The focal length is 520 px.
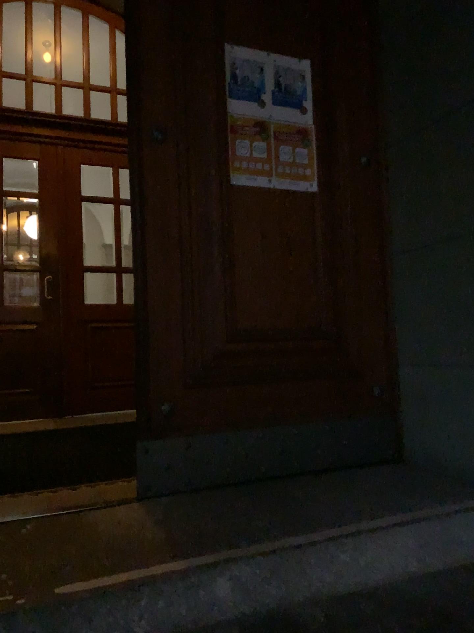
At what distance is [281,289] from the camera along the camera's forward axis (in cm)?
225

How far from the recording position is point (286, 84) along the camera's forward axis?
2340 millimetres

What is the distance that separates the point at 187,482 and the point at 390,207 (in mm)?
1532

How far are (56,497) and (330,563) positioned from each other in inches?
44.1

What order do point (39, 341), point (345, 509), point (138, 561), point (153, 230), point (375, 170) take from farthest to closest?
point (39, 341) → point (375, 170) → point (153, 230) → point (345, 509) → point (138, 561)

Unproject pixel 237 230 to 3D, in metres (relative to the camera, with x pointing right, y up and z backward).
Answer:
(0.00, 0.33, -2.19)

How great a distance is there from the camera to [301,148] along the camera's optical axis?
2340 mm

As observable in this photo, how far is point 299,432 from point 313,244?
817mm

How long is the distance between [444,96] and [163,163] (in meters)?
1.17

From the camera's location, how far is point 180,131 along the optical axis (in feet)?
7.02

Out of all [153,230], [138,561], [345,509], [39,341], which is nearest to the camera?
[138,561]

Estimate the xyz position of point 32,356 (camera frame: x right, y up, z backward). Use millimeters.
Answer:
(-1908, -434, -4895)

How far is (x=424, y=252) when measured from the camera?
2.25 m

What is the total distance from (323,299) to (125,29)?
1.37m

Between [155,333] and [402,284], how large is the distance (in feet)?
3.79

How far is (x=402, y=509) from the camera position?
1680mm

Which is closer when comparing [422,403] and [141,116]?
[141,116]

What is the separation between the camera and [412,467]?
2.19m

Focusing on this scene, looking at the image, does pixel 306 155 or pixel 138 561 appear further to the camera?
pixel 306 155

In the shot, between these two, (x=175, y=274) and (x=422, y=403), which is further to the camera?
(x=422, y=403)

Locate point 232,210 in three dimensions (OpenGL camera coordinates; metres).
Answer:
(-0.02, 0.42, -2.19)

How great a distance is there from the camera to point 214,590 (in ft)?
4.45

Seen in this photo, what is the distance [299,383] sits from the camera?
225 centimetres
